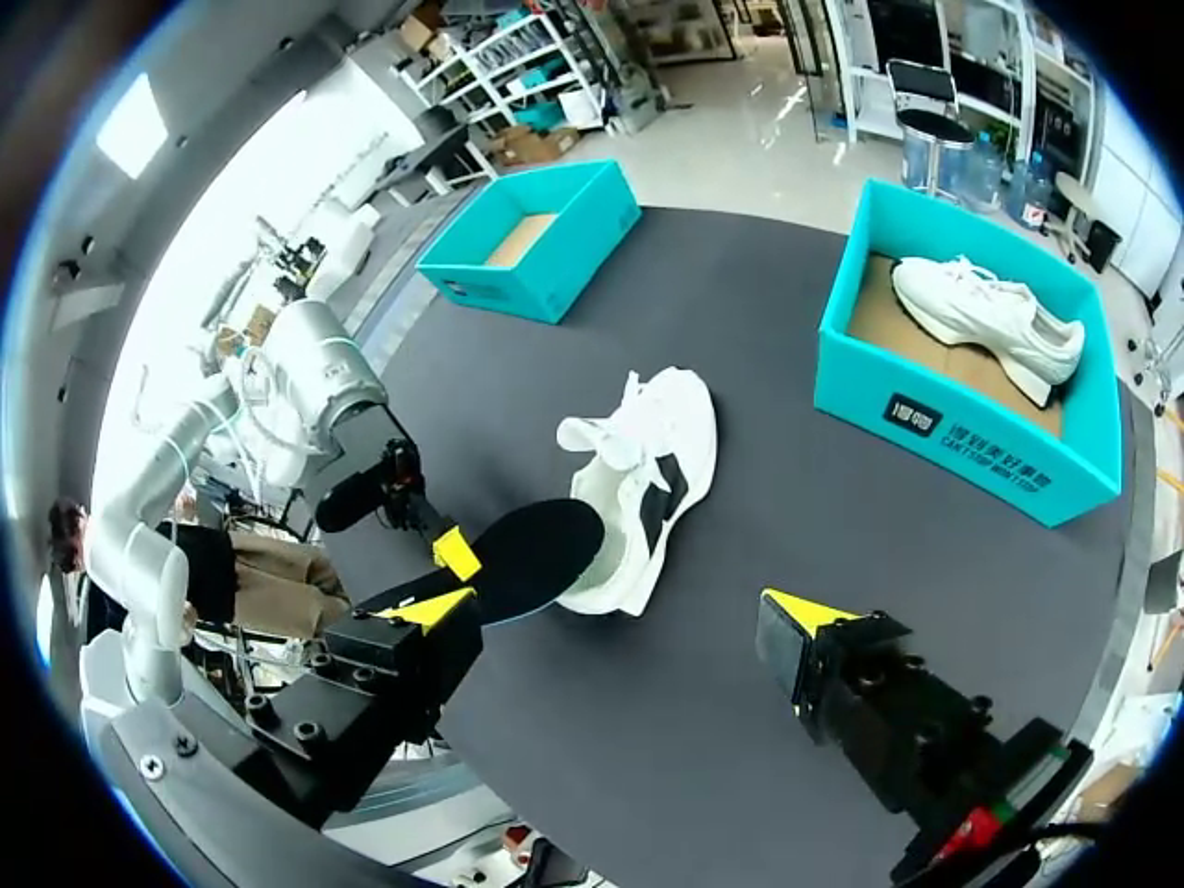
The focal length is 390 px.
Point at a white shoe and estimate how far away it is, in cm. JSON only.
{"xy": [652, 470], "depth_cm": 36.8}
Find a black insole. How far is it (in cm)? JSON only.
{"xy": [537, 550], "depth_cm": 32.1}
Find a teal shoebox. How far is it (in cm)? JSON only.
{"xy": [944, 402], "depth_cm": 24.9}
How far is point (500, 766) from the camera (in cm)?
38.5
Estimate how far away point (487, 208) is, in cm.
74.3
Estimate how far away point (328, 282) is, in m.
1.411
